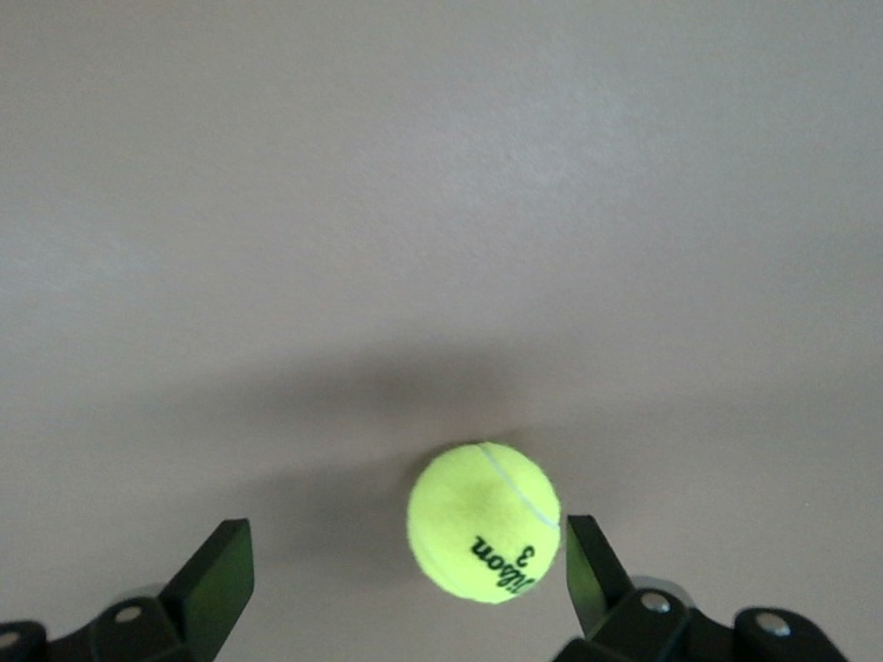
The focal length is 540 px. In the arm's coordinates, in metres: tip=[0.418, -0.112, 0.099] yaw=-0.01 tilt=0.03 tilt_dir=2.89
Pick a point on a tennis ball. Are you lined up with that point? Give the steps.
Tennis ball: pixel (483, 506)
Going straight down, the gripper lands at: (427, 429)
Gap right in the image ≈ 0.025 m
Gap up in the image ≈ -0.018 m
Image right, in the arm's axes = (cos(yaw), sin(yaw)) = (cos(-0.01), sin(-0.01)) = (1.000, -0.010)
Image up, in the arm's axes = (-sin(yaw), cos(yaw)) = (0.010, 1.000)
Move = gap right * image right + gap up * image up = 0.025 * (1.000, -0.010) + (-0.018) * (0.010, 1.000) = (0.025, -0.018) m
New position = tip + move = (0.418, -0.112) + (0.025, -0.018) = (0.443, -0.130) m
Distance to move = sqrt(0.025^2 + (-0.018)^2) = 0.031 m
Lined up (within 0.02 m)? 0.031 >= 0.02, so no
